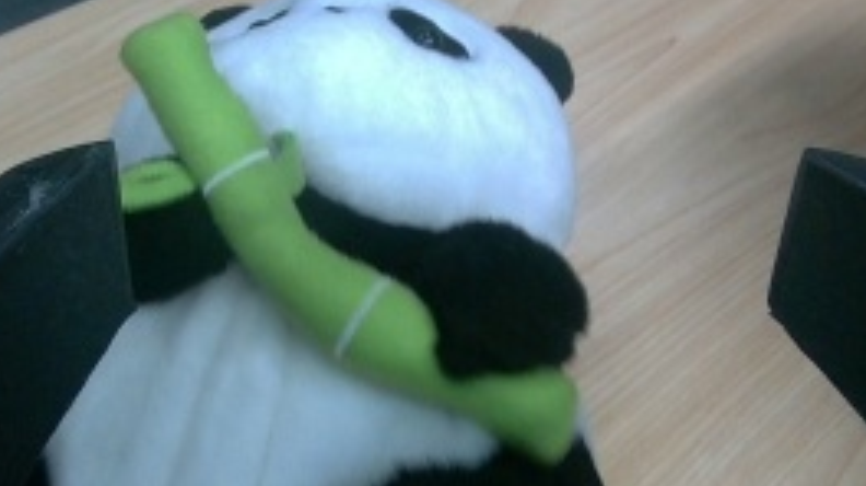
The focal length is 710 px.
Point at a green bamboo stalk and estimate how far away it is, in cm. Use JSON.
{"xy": [313, 251], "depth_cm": 13.9}
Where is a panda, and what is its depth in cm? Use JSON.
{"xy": [411, 116], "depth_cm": 17.2}
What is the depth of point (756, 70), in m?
0.325
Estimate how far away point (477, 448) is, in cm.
13.3
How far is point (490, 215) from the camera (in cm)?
17.5
